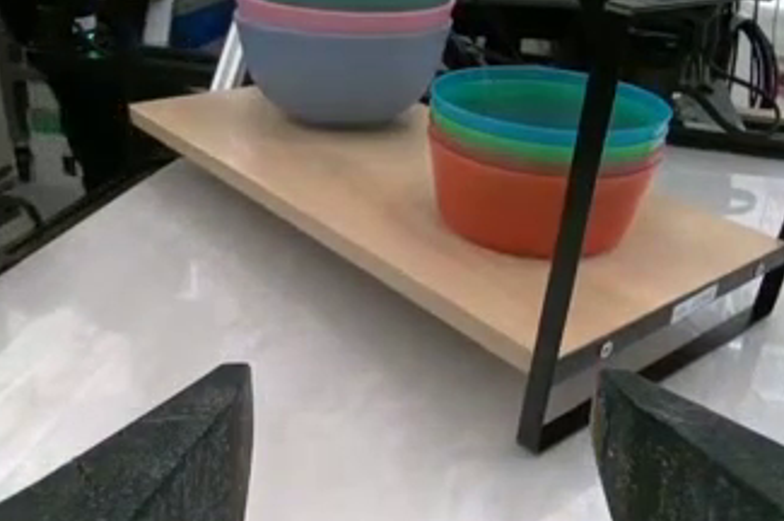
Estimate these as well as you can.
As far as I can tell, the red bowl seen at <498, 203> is 0.381 m from the camera.
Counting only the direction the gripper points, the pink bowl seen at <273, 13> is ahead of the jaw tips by 0.418 m.
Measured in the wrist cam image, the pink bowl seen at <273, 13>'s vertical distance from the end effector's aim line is 0.035 m up.
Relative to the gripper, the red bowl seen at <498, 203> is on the right.
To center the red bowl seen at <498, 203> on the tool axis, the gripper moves 0.059 m right and 0.048 m down.
